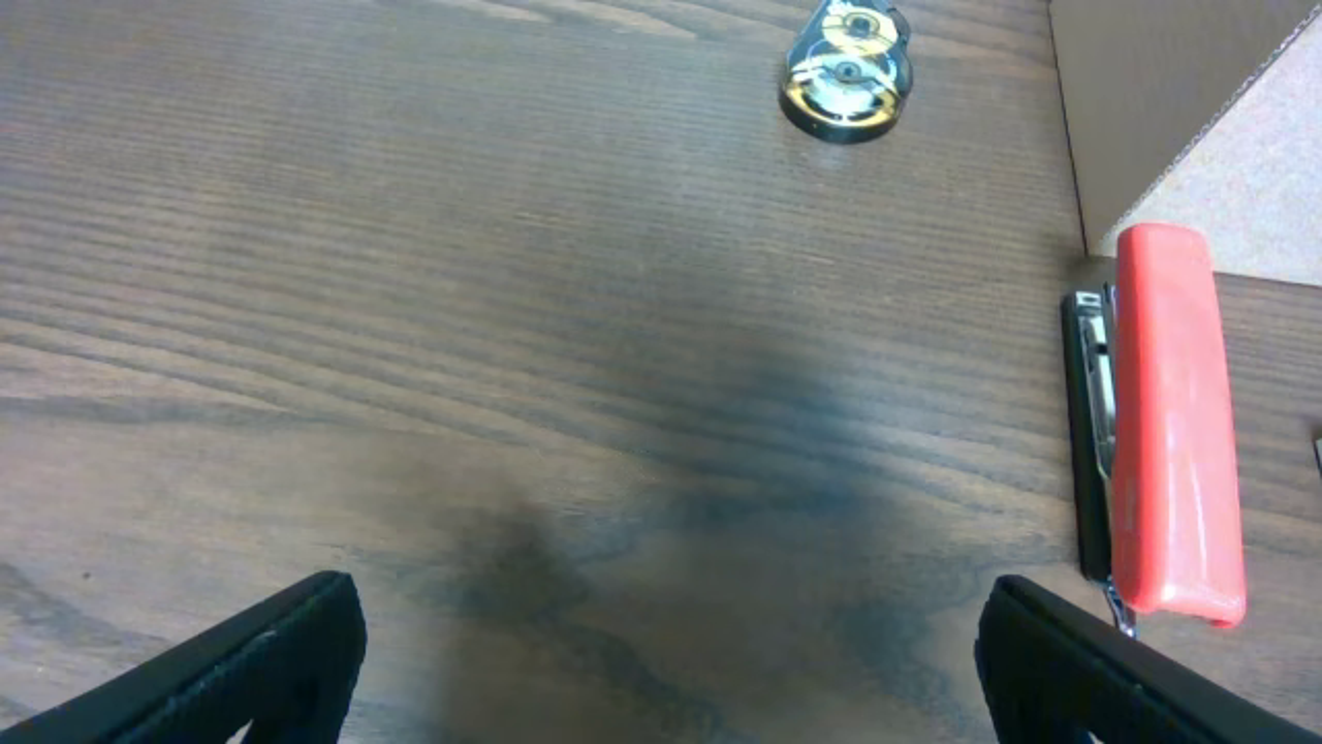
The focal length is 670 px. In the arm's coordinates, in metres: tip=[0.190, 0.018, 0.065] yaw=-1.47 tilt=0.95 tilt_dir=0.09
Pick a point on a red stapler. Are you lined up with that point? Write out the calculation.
Red stapler: at (1145, 348)
Going straight down, the gripper lands at: (653, 660)
Gap right in the image ~ 0.121 m
Gap up in the image ~ 0.069 m
Image right, in the arm's axes = (cos(yaw), sin(yaw)) = (cos(-1.47), sin(-1.47)) = (0.101, -0.995)
Image up, in the arm's axes = (-sin(yaw), cos(yaw)) = (0.995, 0.101)
Move = gap right * image right + gap up * image up = 0.121 * (0.101, -0.995) + 0.069 * (0.995, 0.101) = (0.081, -0.113) m
Target = tip + move = (0.190, 0.018) + (0.081, -0.113) = (0.271, -0.095) m
Distance to move = sqrt(0.081**2 + (-0.113)**2) = 0.139 m
Lined up (within 0.02 m)? 0.139 >= 0.02, so no
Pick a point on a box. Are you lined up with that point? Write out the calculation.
Box: at (1190, 73)
Going straight down, the gripper lands at: (653, 660)
Gap right in the image ~ 0.144 m
Gap up in the image ~ 0.145 m
Image right, in the arm's axes = (cos(yaw), sin(yaw)) = (cos(-1.47), sin(-1.47)) = (0.101, -0.995)
Image up, in the arm's axes = (-sin(yaw), cos(yaw)) = (0.995, 0.101)
Move = gap right * image right + gap up * image up = 0.144 * (0.101, -0.995) + 0.145 * (0.995, 0.101) = (0.159, -0.129) m
Target = tip + move = (0.190, 0.018) + (0.159, -0.129) = (0.349, -0.111) m
Distance to move = sqrt(0.159**2 + (-0.129)**2) = 0.205 m
Lined up (within 0.02 m)? 0.205 >= 0.02, so no
